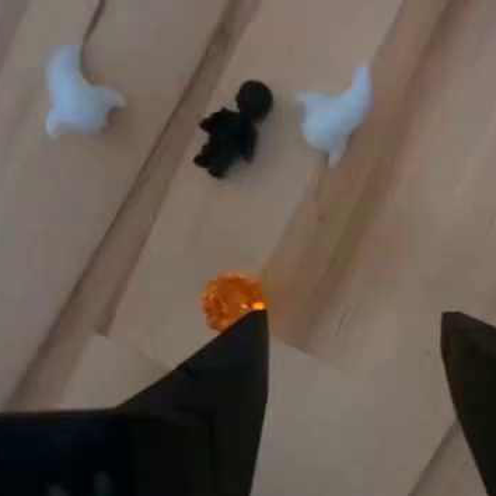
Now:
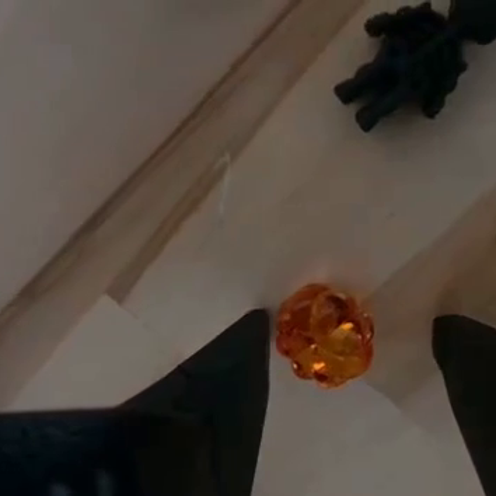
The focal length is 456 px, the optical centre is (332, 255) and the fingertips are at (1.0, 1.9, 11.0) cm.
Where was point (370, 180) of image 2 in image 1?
[233, 206]
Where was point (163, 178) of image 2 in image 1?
[117, 244]
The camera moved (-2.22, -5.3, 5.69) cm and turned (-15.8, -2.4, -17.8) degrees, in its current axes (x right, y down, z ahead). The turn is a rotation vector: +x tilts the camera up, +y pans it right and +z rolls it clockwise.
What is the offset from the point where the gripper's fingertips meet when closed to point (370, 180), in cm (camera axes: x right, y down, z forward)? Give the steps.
Same point in image 1: (233, 206)
Lens distortion: small
With the camera's turn undone = (233, 206) rotated by (15.8, 2.4, 17.8) degrees = (287, 46)
Disparity in y = 46 − 180 = -134 px
Pixels from centre = 46 − 255 = -209 px
Depth = (focal length × move down − pixels from centre × move ahead) / disparity = (456 × (-5.3) − (-209) × 5.69) / (-134) = (-2416.8 − (-1189.21)) / (-134) = -1227.59 / (-134) = 9.2 cm
Right of the camera = (x − centre x) × depth / focal length = (370 − 332) × 9.2 / 456 = 0.8 cm
Down from the camera = (y − centre y) × depth / focal length = (180 − 255) × 9.2 / 456 = -1.5 cm
Offset = (right, down, depth) − fingertips = (0.8, -1.5, 9.2) − (1.0, 1.9, 11.0) = (-0.2, -3.4, -1.8) cm
Between the fingers? no
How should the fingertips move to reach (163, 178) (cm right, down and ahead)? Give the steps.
Same point in image 1: (117, 244)
Lens distortion: small
With the camera's turn undone = (117, 244) rotated by (15.8, 2.4, 17.8) degrees = (161, 50)
Disparity in y = 50 − 178 = -128 px
Pixels from centre = 50 − 255 = -205 px
Depth = (focal length × move down − pixels from centre × move ahead) / disparity = (456 × (-5.3) − (-205) × 5.69) / (-128) = (-2416.8 − (-1166.45)) / (-128) = -1250.35 / (-128) = 9.8 cm
Right of the camera = (x − centre x) × depth / focal length = (163 − 332) × 9.8 / 456 = -3.6 cm
Down from the camera = (y − centre y) × depth / focal length = (178 − 255) × 9.8 / 456 = -1.7 cm
Offset = (right, down, depth) − fingertips = (-3.6, -1.7, 9.8) − (1.0, 1.9, 11.0) = (-4.6, -3.6, -1.2) cm
Between the fingers? no
